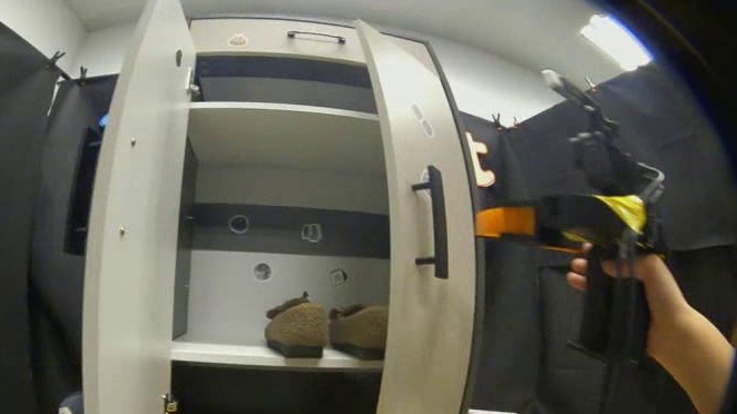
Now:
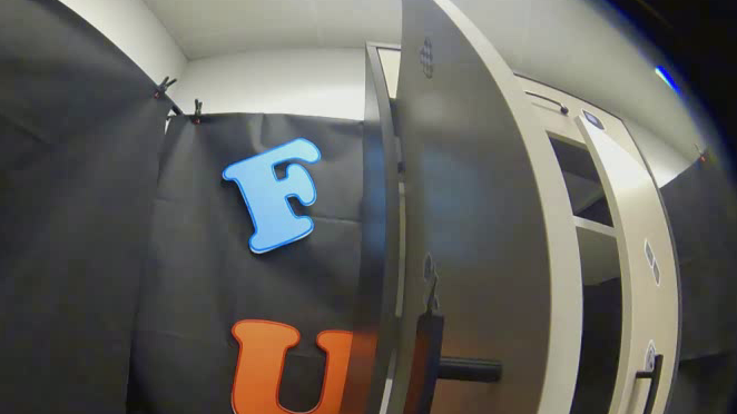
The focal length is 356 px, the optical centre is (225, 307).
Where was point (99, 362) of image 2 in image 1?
[4, 277]
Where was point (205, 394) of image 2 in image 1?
hidden
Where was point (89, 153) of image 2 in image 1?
out of view
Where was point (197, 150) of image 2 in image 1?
[81, 106]
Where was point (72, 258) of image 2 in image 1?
out of view
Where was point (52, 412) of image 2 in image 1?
out of view
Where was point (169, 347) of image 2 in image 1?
[58, 261]
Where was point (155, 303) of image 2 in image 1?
[45, 228]
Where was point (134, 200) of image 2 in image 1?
[27, 150]
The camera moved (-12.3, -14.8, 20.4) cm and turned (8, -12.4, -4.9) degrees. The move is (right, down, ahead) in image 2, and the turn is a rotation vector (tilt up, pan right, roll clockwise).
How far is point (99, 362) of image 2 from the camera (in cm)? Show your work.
In image 1: (4, 277)
Lens distortion: too large to triangulate
Depth by eye ≈ 74.6 cm
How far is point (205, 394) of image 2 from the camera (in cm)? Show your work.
In image 1: hidden, so can't triangulate
Depth by eye ≈ 76.8 cm
